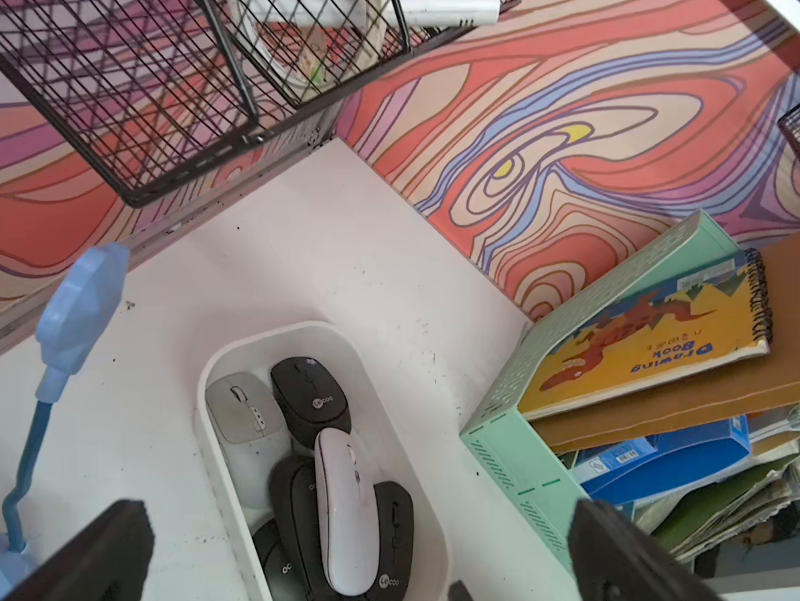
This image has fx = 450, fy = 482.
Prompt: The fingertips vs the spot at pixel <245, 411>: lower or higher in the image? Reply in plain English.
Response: In the image, the fingertips appear lower than the spot at pixel <245, 411>.

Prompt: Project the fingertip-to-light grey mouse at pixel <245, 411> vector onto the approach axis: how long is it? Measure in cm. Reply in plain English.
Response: 23.1 cm from the fingertips.

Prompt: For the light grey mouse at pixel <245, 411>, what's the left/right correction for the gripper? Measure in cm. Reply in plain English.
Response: 9.6 cm left, approximately.

